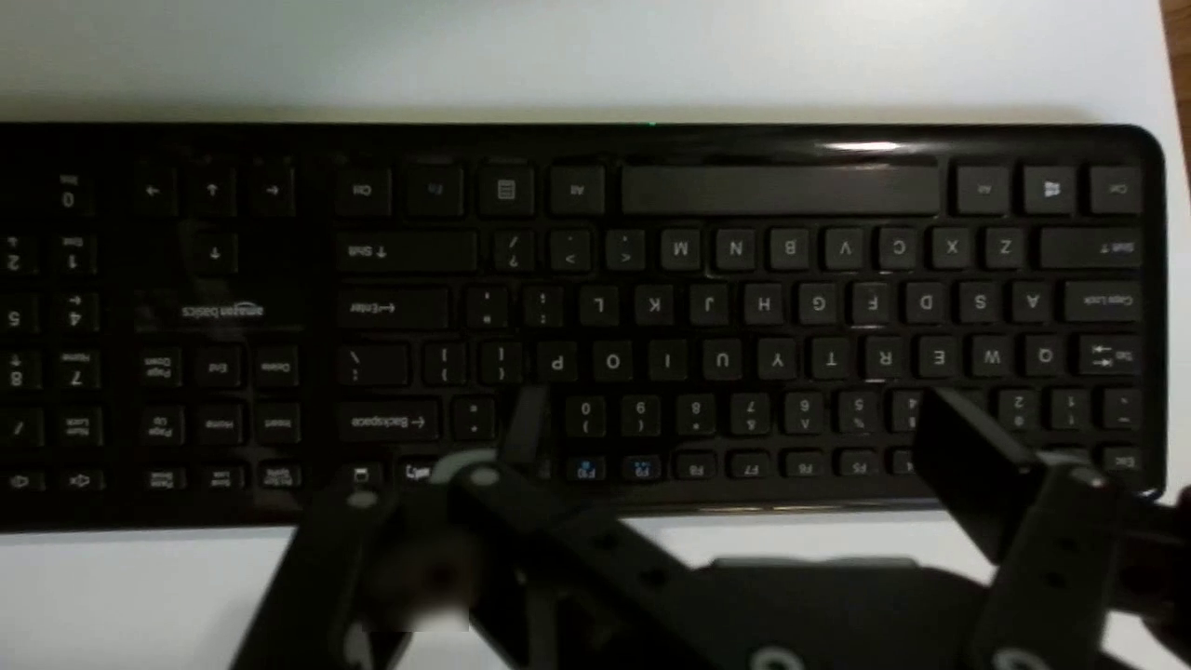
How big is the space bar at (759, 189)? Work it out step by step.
Actual span ≈ 10.9 cm
Edge pixels: (621, 190), (939, 189)
Span in the image = √((939 - 621)² + (190 - 189)²) = 318 px
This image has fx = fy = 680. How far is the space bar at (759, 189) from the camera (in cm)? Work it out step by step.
Depth = focal length · actual span / span in the image = 680 · 10.9 / 318 = 23.3 cm
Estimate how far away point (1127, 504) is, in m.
0.109
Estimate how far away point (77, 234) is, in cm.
22.4
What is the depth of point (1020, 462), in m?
0.124
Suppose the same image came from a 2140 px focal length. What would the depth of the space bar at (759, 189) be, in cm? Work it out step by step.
Depth = focal length · actual span / span in the image = 2140 · 10.9 / 318 = 73.4 cm
